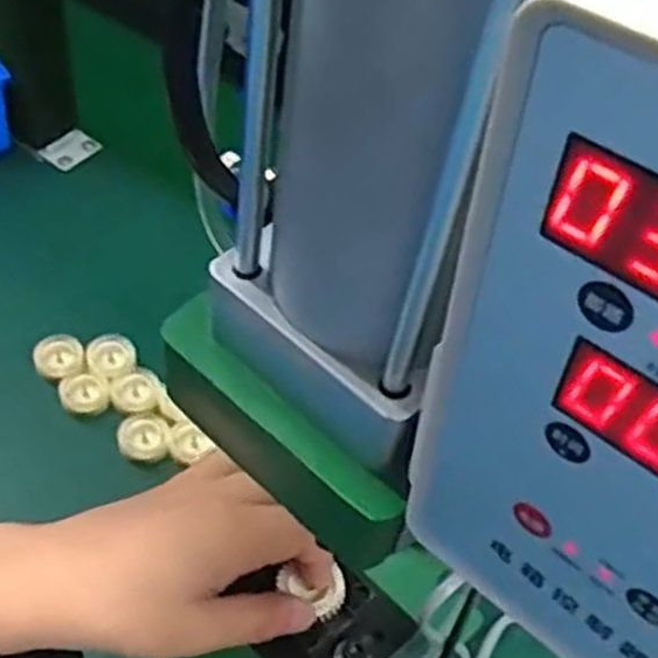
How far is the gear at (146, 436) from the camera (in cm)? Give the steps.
Edge pixels: (116, 438), (169, 438)
True size ≈ 3.3 cm
Size in pixels = 169 - 116 = 53 px
Focal length ≈ 930 px
Distance from the camera = focal length · true size / size in pixels = 930 · 3.3 / 53 = 57.9 cm
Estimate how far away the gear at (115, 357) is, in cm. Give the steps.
Edge pixels: (85, 357), (137, 357)
True size ≈ 3.4 cm
Size in pixels = 137 - 85 = 52 px
Distance from the camera = focal length · true size / size in pixels = 930 · 3.4 / 52 = 60.8 cm
